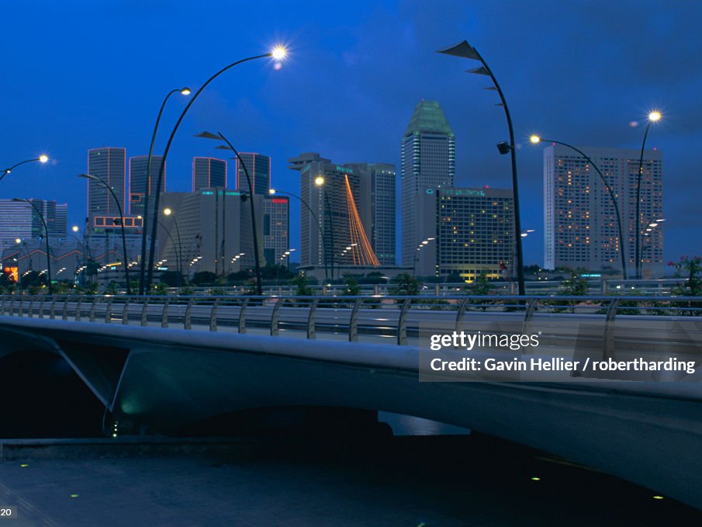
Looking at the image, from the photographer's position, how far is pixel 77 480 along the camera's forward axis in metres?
19.0

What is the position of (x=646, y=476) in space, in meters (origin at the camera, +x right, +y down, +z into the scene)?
(3.84, 2.77, 10.76)

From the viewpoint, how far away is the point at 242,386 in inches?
885

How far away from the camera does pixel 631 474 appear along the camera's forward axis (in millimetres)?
11076

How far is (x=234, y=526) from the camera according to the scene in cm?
1582

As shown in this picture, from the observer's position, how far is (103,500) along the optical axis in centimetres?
1717

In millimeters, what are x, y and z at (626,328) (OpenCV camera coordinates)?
(3549, 840, 10668)

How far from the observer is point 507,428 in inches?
524

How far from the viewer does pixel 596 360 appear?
10655 mm

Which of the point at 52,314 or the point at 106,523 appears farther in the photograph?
the point at 52,314

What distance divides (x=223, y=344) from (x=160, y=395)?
9.99 meters

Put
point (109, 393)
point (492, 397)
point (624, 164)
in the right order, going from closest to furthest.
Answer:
1. point (492, 397)
2. point (109, 393)
3. point (624, 164)

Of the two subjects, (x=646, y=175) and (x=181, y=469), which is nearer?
(x=181, y=469)

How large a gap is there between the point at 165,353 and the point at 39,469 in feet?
17.7

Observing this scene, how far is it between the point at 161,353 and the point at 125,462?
154 inches

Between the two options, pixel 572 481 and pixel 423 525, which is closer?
pixel 423 525

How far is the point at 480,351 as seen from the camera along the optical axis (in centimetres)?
1258

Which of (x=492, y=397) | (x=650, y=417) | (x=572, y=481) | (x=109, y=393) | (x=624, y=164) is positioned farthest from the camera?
(x=624, y=164)

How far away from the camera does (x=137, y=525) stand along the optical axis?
15.5 meters

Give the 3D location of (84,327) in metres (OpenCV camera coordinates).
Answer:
(-9.23, 2.20, 28.41)

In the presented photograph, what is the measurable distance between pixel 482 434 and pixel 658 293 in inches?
296

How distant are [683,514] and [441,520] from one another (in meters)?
4.80

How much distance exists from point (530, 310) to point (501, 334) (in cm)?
88
